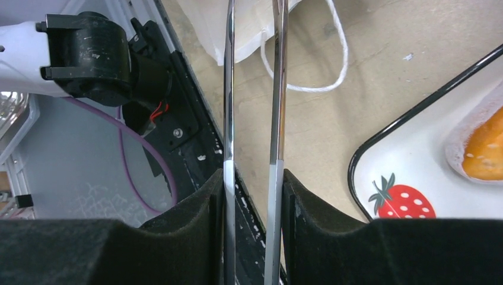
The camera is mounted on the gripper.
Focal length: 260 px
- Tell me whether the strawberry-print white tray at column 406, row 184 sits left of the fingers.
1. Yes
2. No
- 2
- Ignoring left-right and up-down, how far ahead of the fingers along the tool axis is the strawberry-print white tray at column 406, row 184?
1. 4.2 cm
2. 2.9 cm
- 1
